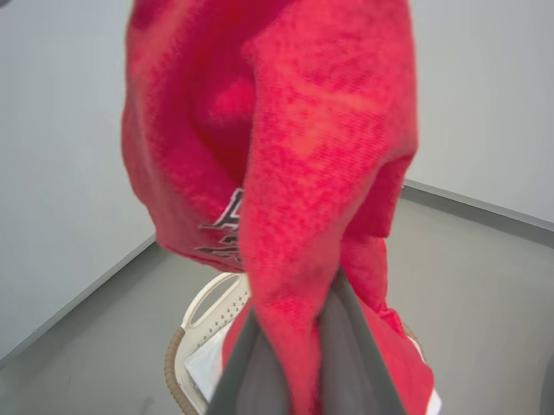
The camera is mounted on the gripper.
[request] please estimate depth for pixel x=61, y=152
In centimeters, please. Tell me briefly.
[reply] The camera sees pixel x=61, y=152 at a depth of 44.2 centimeters.
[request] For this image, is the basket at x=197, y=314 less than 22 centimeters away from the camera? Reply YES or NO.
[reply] NO
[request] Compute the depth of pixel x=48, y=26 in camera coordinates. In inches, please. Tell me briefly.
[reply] Pixel x=48, y=26 is at a depth of 14.8 inches.
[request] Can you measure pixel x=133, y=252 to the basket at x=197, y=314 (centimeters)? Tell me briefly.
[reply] Pixel x=133, y=252 and the basket at x=197, y=314 are 26.6 centimeters apart.
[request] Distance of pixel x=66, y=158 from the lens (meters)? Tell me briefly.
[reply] The distance between the lens and pixel x=66, y=158 is 0.450 meters.
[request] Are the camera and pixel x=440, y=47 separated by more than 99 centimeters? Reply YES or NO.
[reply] NO
